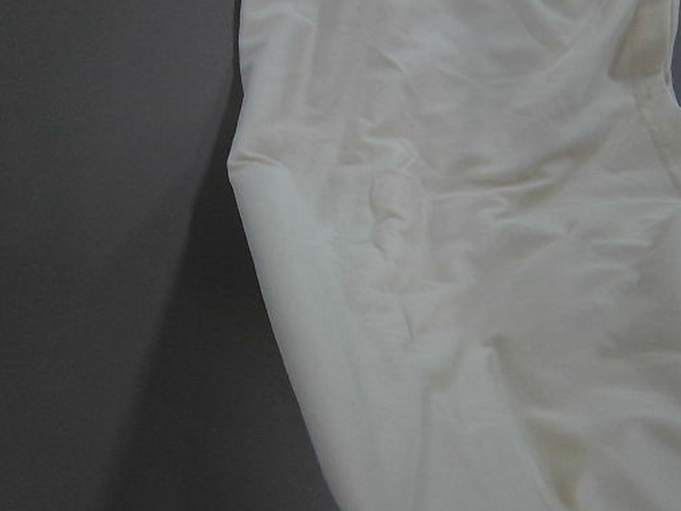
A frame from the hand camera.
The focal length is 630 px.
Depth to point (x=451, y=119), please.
35.5 cm
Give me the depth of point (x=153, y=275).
31.3 cm
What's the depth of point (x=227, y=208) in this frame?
32.7 cm
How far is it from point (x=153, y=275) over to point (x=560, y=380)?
20.9 cm
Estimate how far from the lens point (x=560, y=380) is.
31.0 cm
